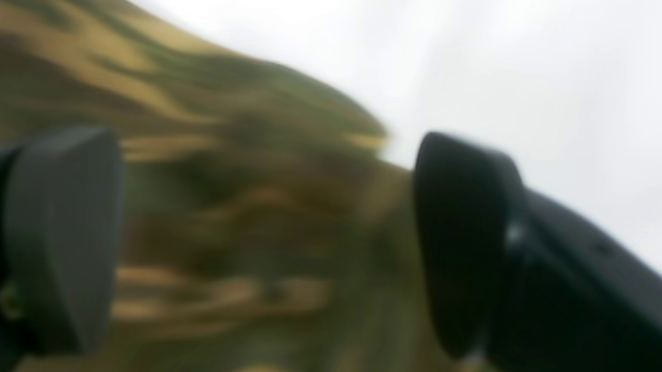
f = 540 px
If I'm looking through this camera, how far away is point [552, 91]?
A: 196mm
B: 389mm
A
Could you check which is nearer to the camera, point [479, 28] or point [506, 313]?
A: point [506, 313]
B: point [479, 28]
A
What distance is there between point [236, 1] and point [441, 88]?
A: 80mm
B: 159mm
A
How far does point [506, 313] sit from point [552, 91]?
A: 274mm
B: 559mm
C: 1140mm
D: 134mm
D
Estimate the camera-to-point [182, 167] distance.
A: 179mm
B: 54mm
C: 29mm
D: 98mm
A
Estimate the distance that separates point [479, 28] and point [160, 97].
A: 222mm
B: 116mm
B
